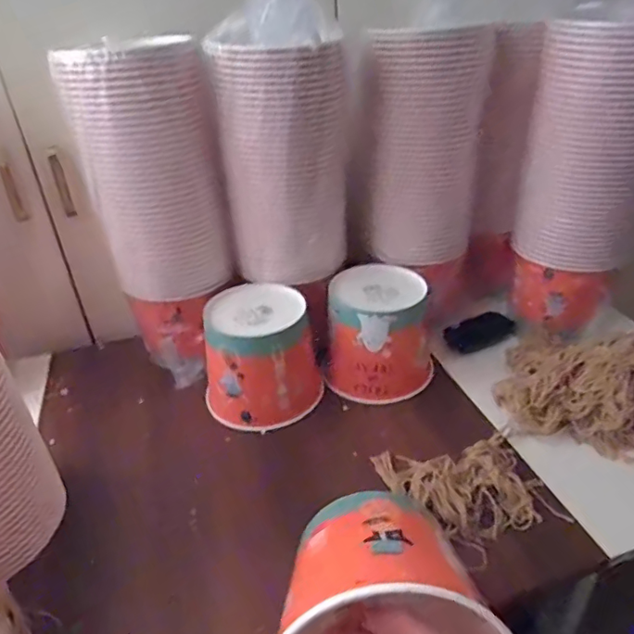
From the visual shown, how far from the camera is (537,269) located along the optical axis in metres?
0.79

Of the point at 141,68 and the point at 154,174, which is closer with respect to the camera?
the point at 141,68

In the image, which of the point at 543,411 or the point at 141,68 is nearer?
the point at 141,68

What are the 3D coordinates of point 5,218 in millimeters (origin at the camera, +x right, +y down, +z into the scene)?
(-471, -149, 779)

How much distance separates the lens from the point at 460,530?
53.3 cm

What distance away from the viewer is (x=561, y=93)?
25.90 inches

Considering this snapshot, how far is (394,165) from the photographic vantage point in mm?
750

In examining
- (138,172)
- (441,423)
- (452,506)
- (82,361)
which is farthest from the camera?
(82,361)

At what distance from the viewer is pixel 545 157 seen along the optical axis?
2.347 ft

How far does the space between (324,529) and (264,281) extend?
409mm

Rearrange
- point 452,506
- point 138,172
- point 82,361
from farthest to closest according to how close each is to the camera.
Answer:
point 82,361
point 138,172
point 452,506

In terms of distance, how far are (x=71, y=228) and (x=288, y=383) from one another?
1.480ft

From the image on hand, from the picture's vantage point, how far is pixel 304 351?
685mm

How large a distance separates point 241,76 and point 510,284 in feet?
1.68

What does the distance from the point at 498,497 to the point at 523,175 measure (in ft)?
1.49

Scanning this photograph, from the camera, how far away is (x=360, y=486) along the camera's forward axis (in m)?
0.66

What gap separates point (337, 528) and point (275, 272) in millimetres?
407

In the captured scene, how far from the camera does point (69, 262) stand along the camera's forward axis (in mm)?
856

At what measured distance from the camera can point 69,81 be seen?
573 millimetres

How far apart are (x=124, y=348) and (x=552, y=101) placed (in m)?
0.72

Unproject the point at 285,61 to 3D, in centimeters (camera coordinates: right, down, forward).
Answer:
(-3.4, -27.6, 55.8)

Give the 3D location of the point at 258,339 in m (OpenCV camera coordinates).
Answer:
(-0.073, 0.028, 0.644)

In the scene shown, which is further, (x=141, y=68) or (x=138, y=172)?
(x=138, y=172)
